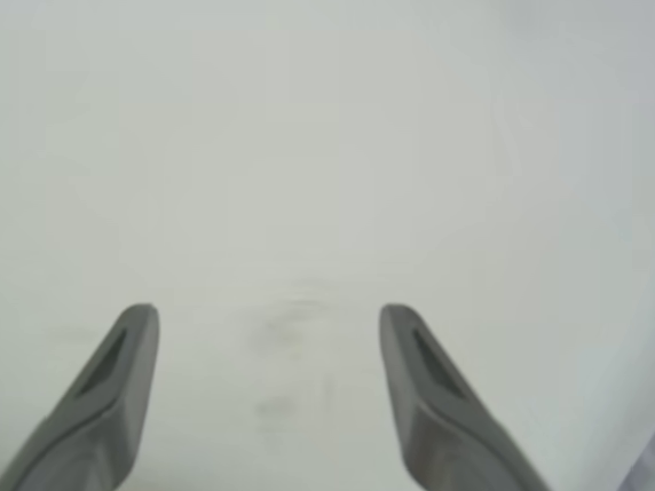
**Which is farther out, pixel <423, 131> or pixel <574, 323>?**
I'd go with pixel <574, 323>.

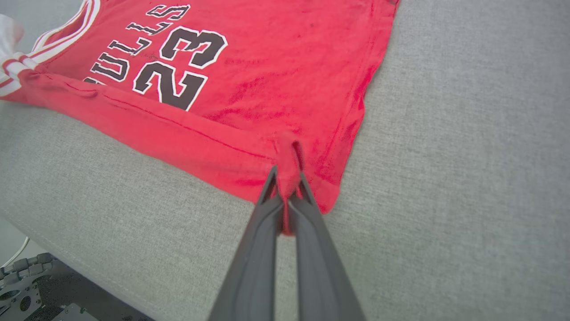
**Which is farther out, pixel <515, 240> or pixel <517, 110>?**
I'd go with pixel <517, 110>.

